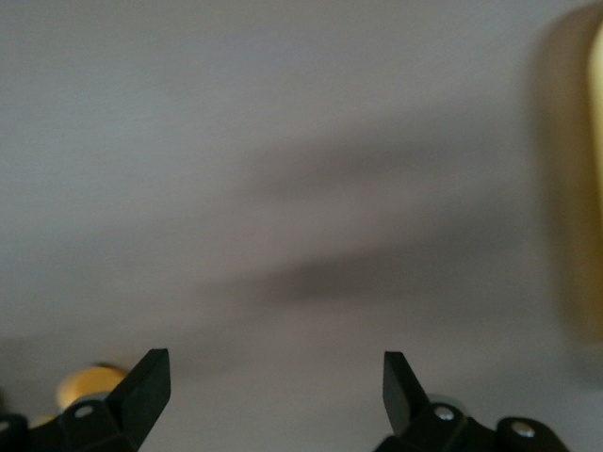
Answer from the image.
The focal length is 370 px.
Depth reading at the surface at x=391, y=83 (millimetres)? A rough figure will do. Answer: 211 mm
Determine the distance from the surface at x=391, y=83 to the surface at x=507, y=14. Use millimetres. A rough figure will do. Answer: 73 mm
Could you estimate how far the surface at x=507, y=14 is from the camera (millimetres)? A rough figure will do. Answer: 202 mm
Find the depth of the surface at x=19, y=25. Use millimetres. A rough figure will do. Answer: 199 mm
